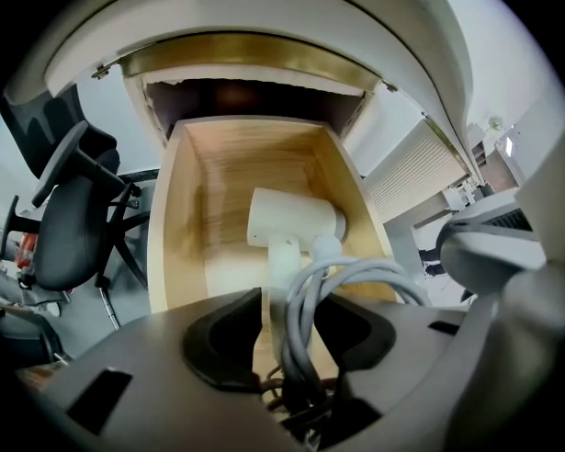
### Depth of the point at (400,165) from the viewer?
roughly 43.4 centimeters

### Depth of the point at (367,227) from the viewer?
roughly 14.2 centimeters

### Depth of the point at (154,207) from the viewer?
roughly 8.9 centimeters

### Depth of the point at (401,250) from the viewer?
roughly 101.8 centimeters

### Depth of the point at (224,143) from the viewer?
roughly 17.1 centimeters

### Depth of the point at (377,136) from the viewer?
roughly 59.8 centimeters

